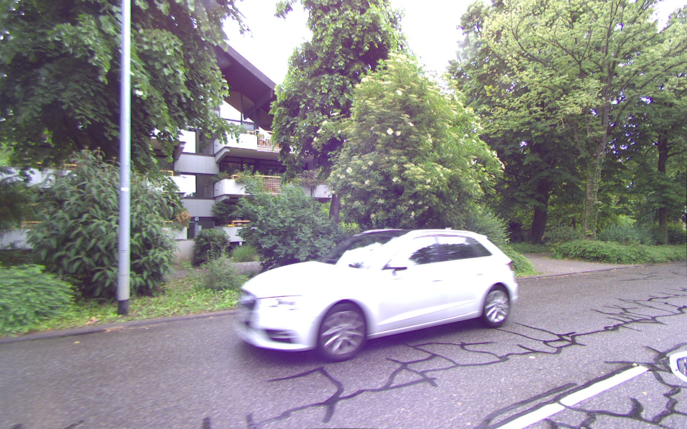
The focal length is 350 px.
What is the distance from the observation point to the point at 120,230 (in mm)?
5831

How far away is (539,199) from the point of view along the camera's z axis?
22.6 metres

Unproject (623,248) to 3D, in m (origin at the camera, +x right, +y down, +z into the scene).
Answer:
(12.14, 1.30, 15.40)

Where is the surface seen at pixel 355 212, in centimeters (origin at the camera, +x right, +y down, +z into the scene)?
(25, -11, 909)

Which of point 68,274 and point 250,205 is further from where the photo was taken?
point 250,205

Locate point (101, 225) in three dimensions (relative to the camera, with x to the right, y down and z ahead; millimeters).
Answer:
(-4323, 135, 6223)

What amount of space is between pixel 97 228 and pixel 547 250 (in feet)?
61.7

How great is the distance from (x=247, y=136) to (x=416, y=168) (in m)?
16.1

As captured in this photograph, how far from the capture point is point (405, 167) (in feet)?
30.5

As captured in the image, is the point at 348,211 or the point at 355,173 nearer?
the point at 355,173

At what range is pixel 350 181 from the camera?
9.00 metres

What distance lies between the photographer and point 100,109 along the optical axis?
9506 mm

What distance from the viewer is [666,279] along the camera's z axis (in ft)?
32.0

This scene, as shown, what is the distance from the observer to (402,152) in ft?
28.9

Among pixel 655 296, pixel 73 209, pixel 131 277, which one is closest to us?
pixel 73 209

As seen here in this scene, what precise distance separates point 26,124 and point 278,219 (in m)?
8.24

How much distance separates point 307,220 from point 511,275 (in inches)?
207

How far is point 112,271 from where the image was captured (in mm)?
6316

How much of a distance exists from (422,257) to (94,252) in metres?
5.59

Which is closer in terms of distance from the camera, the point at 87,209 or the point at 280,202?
the point at 87,209

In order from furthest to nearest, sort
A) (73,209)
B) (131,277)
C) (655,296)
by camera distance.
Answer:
(655,296) → (131,277) → (73,209)

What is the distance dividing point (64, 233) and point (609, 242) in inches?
761

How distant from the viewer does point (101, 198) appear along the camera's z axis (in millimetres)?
6386
